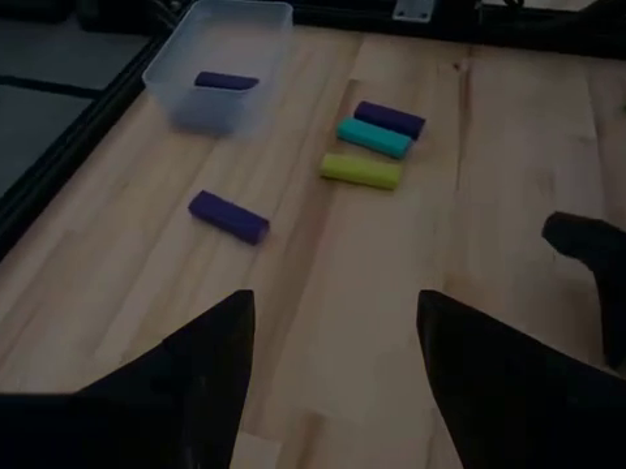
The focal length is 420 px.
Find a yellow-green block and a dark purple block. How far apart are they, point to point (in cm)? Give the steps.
Yellow-green block: pixel (355, 170), depth: about 41.3 cm
Dark purple block: pixel (234, 219), depth: about 38.1 cm
Offset across the image: about 12.4 cm
Depth offset = 41.3 - 38.1 = 3.2 cm
Straight-line distance = sqrt(offset across the image^2 + depth offset^2) = sqrt(12.4^2 + 3.2^2) = 12.8 cm
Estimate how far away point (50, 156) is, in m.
0.439
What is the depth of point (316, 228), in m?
0.388
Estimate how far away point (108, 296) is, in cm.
35.5
